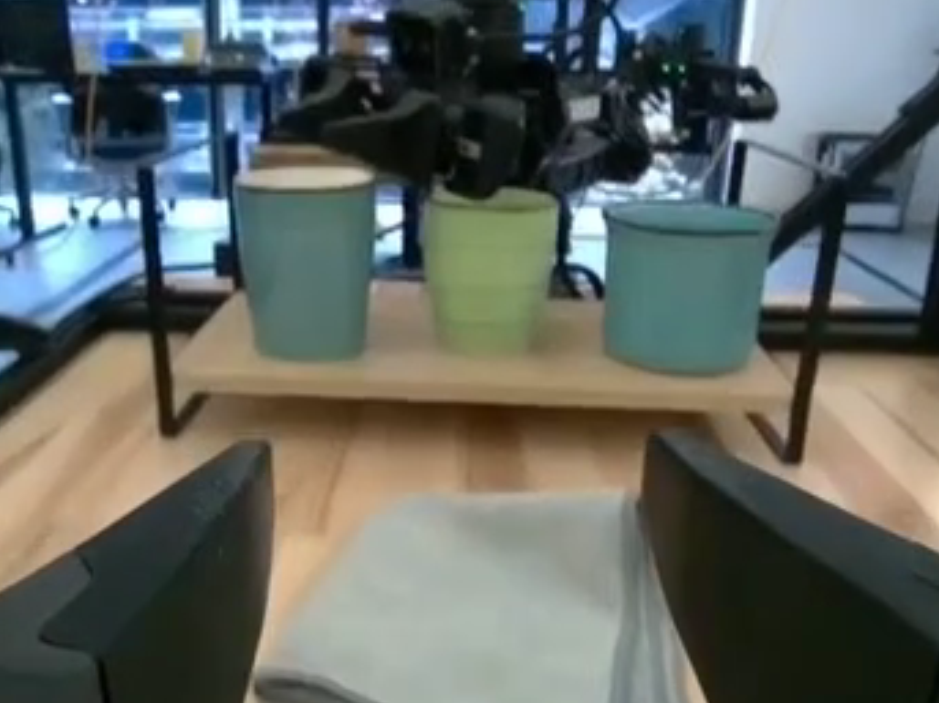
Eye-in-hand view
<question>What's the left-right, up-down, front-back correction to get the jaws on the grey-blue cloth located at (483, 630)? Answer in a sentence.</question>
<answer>It's 3.5 cm right, 19.3 cm down and 20.8 cm forward.</answer>
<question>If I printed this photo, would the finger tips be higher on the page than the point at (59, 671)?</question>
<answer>Yes.</answer>
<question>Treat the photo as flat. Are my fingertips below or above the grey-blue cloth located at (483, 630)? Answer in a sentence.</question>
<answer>In the photo, the fingertips are above the grey-blue cloth located at (483, 630).</answer>
